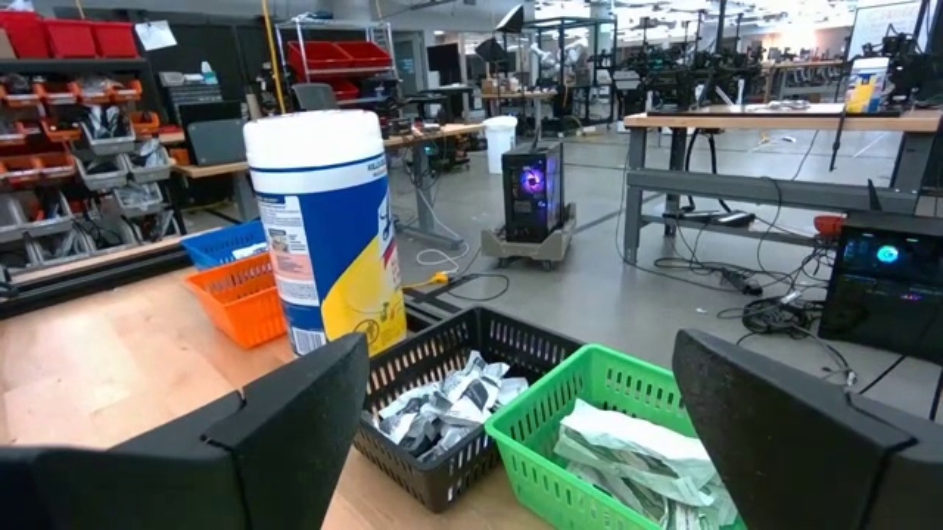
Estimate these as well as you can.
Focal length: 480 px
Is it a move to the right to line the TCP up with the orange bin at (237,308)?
No
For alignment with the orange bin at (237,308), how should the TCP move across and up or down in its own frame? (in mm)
227 millimetres left / 132 millimetres down
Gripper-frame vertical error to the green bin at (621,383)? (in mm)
128 millimetres down
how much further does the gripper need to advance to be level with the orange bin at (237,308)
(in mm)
297 millimetres
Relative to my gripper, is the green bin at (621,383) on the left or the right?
Right
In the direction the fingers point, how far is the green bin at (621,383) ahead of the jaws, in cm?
17.2 centimetres
